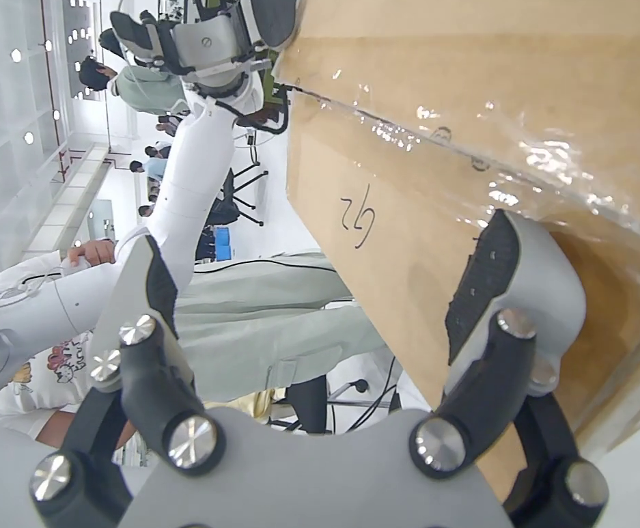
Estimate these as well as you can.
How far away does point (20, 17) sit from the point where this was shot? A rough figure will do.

Around 424 centimetres.

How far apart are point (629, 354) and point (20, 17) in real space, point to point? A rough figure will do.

approx 723 centimetres

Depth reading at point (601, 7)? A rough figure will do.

Roughly 7 centimetres from the viewpoint.

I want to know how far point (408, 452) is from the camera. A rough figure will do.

I'd estimate 6 centimetres.

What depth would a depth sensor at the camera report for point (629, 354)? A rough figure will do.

About 8 centimetres from the camera.

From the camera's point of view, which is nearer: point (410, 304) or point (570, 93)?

The nearer one is point (570, 93).

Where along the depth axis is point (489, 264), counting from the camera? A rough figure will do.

Approximately 9 centimetres.

